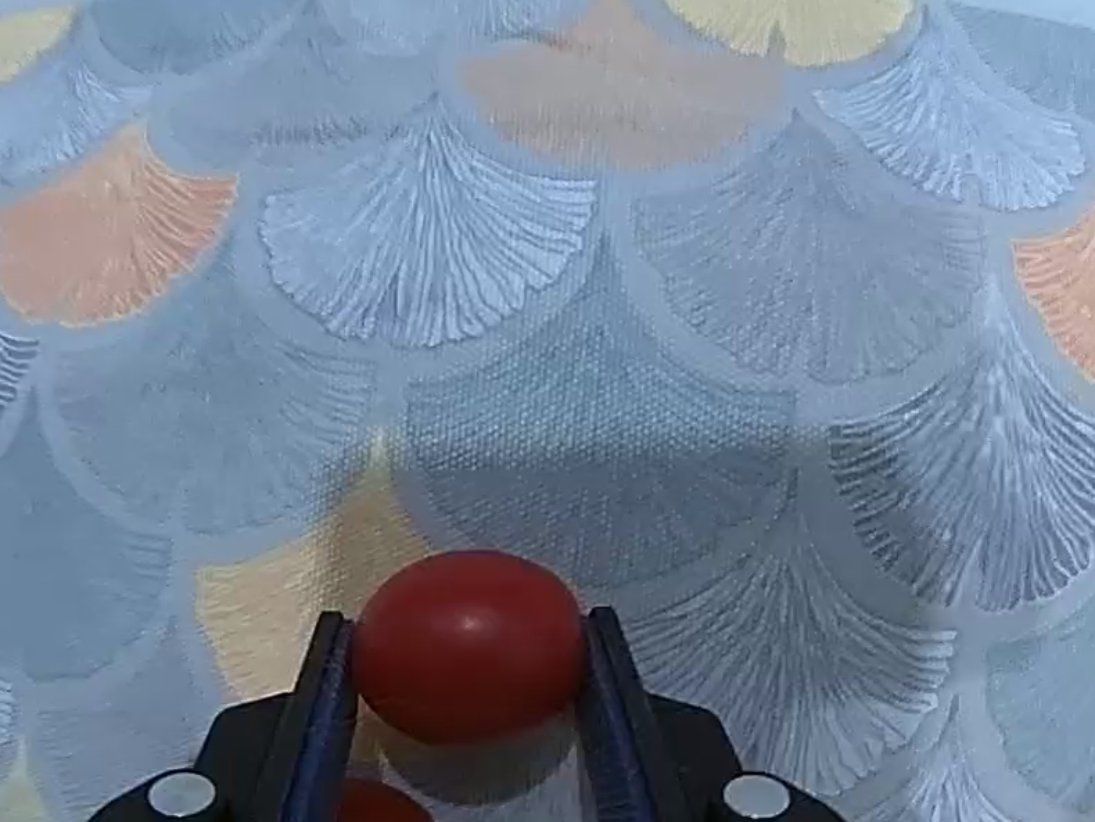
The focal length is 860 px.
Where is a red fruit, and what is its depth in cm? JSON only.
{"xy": [466, 642], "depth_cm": 10.8}
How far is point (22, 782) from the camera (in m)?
0.142
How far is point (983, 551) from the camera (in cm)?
11.3
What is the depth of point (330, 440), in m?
0.136
